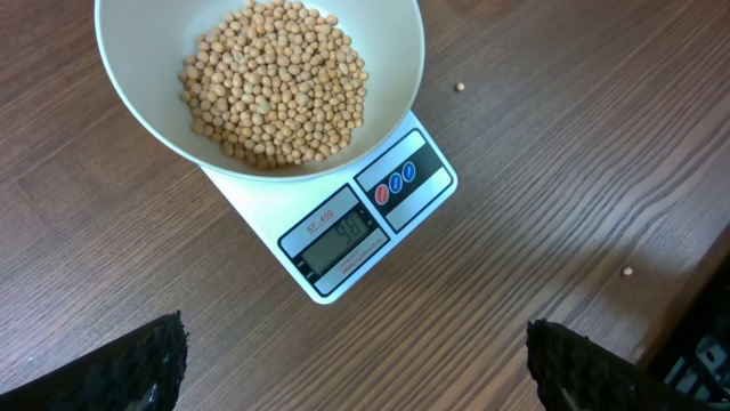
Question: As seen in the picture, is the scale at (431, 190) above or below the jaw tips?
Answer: above

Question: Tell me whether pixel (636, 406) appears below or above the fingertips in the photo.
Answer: below

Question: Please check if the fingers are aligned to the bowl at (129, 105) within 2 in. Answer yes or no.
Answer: no

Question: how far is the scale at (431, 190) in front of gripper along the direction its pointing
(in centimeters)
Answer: 20 cm

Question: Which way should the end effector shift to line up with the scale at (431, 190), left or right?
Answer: right

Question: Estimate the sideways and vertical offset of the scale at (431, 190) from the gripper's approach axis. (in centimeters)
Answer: 5 cm right / 5 cm down

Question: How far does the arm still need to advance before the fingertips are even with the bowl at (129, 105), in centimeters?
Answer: 10 cm

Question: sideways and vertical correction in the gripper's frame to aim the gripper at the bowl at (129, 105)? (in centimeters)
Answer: 11 cm left / 4 cm up

